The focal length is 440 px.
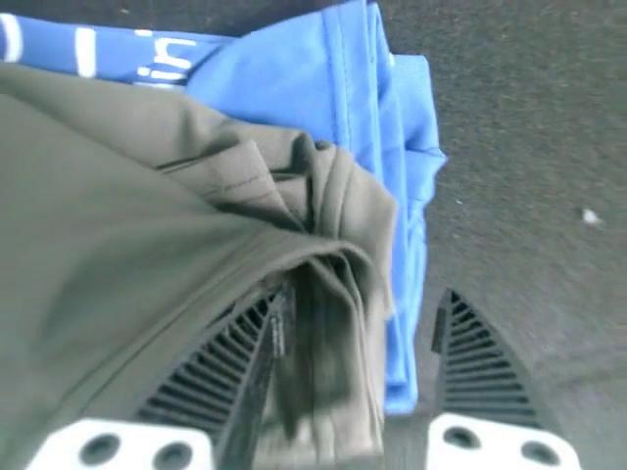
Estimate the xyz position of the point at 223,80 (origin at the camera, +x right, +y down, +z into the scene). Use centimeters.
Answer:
(-3.2, -5.5, 16.7)

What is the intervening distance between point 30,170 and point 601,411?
0.265 meters

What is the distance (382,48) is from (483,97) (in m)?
0.068

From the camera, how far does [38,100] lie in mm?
146

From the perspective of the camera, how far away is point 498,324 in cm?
21.0

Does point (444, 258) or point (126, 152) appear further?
point (444, 258)

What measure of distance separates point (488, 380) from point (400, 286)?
9.3 cm

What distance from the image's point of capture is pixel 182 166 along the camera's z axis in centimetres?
15.3

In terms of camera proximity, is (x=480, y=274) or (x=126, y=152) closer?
(x=126, y=152)

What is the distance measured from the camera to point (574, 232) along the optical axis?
0.218 m

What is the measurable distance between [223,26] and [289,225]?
0.096 meters

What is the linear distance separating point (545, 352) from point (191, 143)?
0.187 meters

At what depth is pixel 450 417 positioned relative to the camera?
0.077m

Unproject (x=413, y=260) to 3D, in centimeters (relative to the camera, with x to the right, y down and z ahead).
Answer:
(4.5, 1.4, 18.9)

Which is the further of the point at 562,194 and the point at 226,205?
the point at 562,194

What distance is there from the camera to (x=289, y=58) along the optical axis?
16.7cm

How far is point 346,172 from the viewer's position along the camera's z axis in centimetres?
15.5

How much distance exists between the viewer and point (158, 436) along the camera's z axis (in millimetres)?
74

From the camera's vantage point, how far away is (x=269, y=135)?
157 mm

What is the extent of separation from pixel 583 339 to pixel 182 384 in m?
0.205

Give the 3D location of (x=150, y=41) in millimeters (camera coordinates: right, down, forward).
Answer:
(-58, -69, 165)
